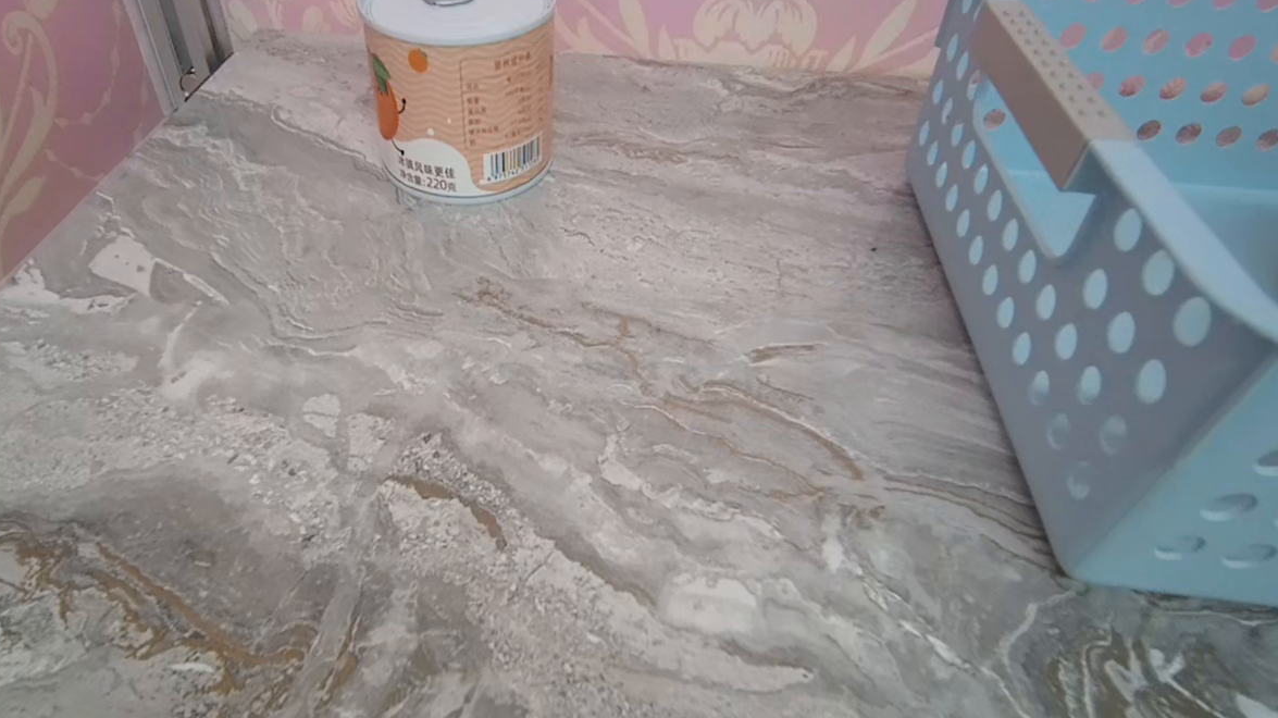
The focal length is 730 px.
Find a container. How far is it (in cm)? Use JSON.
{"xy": [456, 16], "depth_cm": 27.2}
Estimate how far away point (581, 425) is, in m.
0.22
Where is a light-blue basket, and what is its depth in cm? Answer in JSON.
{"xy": [1174, 94], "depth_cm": 28.2}
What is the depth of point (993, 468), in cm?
21.2
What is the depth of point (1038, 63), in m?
0.19
